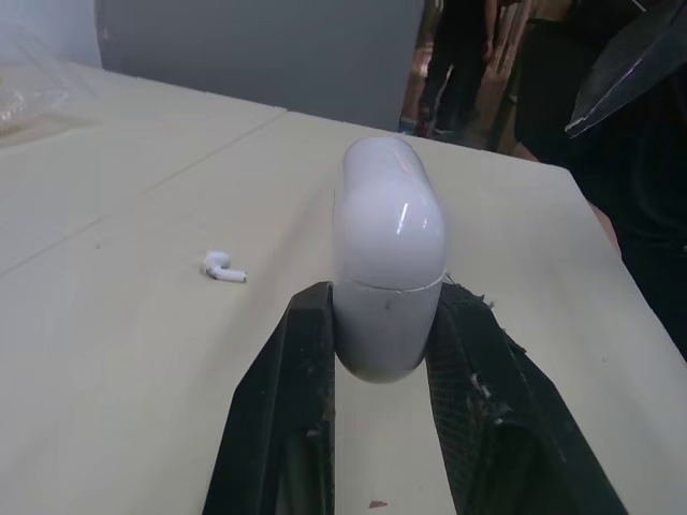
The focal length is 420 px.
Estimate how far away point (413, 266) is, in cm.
7.0
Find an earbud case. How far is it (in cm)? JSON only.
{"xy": [389, 284], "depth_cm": 7.1}
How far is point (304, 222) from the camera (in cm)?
32.3
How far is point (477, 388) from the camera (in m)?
0.06
